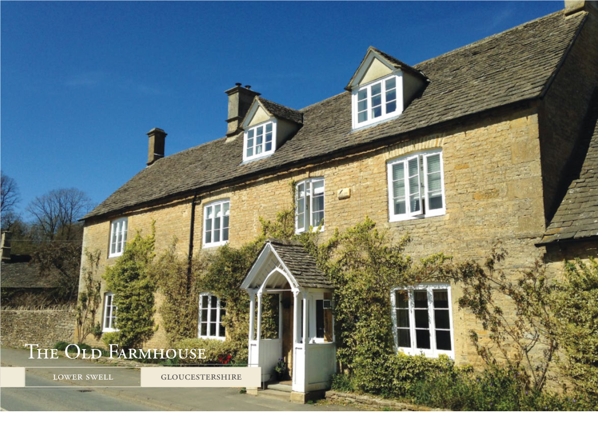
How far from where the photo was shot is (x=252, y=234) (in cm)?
1666

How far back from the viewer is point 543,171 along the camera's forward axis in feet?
34.1

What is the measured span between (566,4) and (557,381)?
10.6 metres

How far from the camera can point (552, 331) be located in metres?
9.50

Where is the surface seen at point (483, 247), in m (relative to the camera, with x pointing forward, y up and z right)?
(10.81, -0.81, 4.11)

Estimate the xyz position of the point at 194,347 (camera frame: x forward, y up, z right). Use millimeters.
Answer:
(16812, -4695, -3628)

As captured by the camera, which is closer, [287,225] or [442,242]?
[442,242]

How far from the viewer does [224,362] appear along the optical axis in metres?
16.0

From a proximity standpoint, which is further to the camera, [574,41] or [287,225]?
[287,225]

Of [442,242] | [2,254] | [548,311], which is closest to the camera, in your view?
[548,311]

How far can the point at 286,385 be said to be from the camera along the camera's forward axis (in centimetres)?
1327

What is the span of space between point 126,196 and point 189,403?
47.3 feet

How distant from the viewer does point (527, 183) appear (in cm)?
1042

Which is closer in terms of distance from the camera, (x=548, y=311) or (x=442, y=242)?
(x=548, y=311)

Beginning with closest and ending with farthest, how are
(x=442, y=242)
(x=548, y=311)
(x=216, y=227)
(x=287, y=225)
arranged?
1. (x=548, y=311)
2. (x=442, y=242)
3. (x=287, y=225)
4. (x=216, y=227)

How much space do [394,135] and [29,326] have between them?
77.0ft

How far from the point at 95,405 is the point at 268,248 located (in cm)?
576

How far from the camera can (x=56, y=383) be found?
1496 cm

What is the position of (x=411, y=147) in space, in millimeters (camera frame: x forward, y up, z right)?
(12625, 1664, 2923)

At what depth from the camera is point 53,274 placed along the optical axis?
3531 centimetres

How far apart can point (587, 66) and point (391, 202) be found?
6577 mm

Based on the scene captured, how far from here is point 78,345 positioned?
23.3 metres

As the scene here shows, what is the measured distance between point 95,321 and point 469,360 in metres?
18.1
